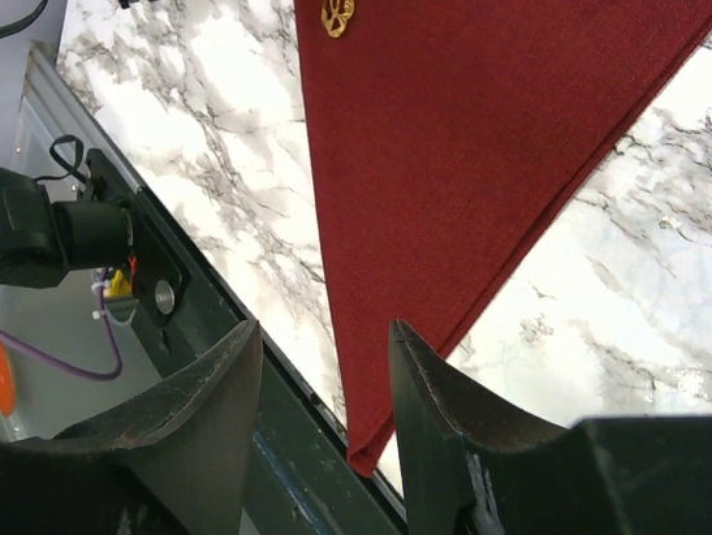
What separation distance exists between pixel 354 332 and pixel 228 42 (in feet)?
0.76

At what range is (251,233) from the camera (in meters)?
0.38

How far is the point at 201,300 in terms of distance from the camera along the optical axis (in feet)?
1.40

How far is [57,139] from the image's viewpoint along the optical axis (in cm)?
56.6

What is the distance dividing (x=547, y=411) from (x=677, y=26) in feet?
0.57

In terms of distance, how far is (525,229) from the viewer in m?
0.24

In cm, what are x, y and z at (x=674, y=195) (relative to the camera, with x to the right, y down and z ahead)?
(13.0, -2.9, 20.9)

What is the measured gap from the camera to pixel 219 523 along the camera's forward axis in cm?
9.9

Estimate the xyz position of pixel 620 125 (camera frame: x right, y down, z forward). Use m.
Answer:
(0.111, -0.060, 0.216)

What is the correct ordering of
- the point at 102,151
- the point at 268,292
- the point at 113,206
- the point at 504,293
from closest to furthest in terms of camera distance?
the point at 504,293, the point at 268,292, the point at 113,206, the point at 102,151

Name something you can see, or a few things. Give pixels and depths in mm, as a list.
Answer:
- napkin (471, 121): 257 mm

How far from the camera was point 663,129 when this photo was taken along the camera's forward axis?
208 millimetres

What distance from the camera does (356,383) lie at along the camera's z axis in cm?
31.6

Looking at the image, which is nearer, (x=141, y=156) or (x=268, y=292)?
(x=268, y=292)

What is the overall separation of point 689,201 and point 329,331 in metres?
0.21

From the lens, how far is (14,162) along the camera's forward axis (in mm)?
659

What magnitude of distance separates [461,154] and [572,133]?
0.180ft

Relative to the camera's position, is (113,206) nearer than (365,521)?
No
